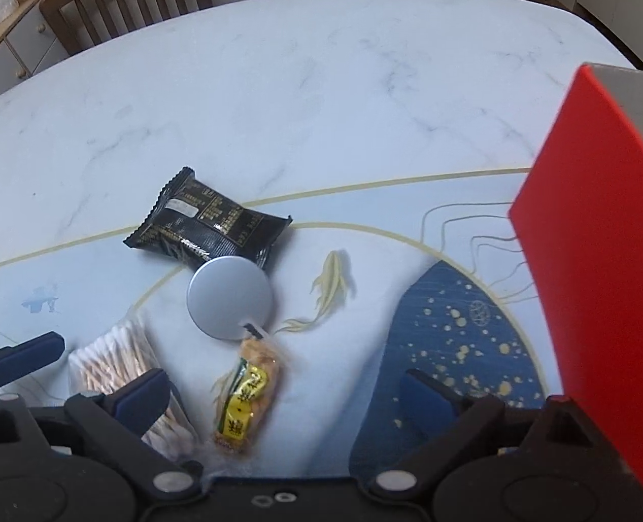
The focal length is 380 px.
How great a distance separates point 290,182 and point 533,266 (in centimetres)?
14.8

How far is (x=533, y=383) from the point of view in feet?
0.526

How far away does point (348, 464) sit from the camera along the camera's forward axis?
0.497 ft

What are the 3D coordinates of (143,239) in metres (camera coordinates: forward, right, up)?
(0.188, -0.095, 0.013)

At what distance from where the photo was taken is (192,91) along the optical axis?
0.279m

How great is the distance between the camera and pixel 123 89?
0.975 feet

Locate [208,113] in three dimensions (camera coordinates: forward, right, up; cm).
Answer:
(26.2, -8.3, 11.3)

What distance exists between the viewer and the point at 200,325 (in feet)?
0.551

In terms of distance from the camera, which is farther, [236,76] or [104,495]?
[236,76]

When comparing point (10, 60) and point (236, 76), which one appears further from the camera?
point (10, 60)

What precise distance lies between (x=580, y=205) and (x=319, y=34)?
273 mm

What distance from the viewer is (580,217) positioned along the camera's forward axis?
13.4 cm

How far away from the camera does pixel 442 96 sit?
25.3cm

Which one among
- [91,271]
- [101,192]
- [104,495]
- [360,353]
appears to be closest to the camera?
[104,495]

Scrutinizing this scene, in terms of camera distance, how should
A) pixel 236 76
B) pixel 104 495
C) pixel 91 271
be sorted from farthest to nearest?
pixel 236 76 > pixel 91 271 > pixel 104 495

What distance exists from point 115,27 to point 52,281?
3.200 feet

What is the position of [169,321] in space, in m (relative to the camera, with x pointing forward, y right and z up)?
(0.189, -0.081, -0.032)

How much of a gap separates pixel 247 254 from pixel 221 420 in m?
0.079

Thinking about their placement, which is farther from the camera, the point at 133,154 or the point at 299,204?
the point at 133,154

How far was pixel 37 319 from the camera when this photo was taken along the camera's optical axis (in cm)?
19.6

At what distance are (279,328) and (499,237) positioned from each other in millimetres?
131

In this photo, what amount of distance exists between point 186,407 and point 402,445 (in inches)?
4.14

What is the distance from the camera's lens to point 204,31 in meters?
0.329
